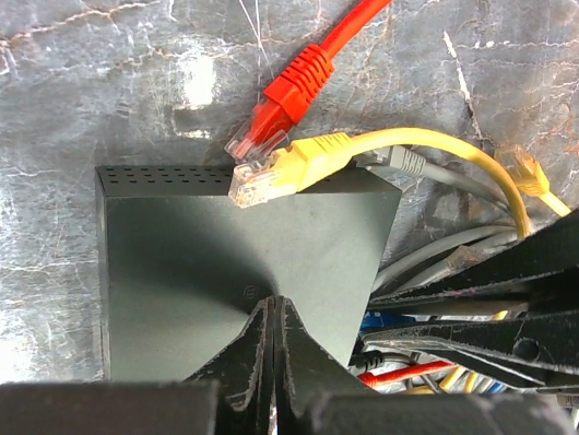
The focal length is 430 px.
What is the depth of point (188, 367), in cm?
15.0
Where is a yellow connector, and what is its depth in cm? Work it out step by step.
Position in the image: (300, 165)
Edge pixels: (281, 149), (299, 190)
Apparent span = sqrt((299 - 281)^2 + (190 - 149)^2) = 45 px
Real span: about 1.3 cm
Distance = focal length * real span / apparent span = 430 * 1.3 / 45 = 12.4 cm
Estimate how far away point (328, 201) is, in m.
0.14
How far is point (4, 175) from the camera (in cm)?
11.7
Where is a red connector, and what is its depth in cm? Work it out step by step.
Position in the image: (293, 90)
Edge pixels: (297, 58), (326, 81)
Apparent span = sqrt((326 - 297)^2 + (81 - 58)^2) = 37 px
Real span: about 1.2 cm
Distance = focal length * real span / apparent span = 430 * 1.2 / 37 = 13.9 cm
